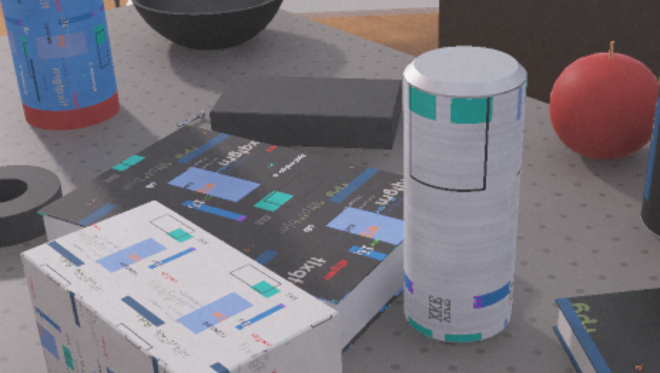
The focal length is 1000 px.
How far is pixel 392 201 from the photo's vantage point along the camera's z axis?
0.540m

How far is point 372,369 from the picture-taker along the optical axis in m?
0.461

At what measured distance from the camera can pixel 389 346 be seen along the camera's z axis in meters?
0.476

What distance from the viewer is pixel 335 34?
2.895 feet

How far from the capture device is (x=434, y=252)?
1.478 ft

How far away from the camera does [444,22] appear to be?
1279 millimetres

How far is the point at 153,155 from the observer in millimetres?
602

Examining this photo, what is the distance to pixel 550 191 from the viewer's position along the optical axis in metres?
0.610

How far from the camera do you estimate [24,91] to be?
0.716 metres
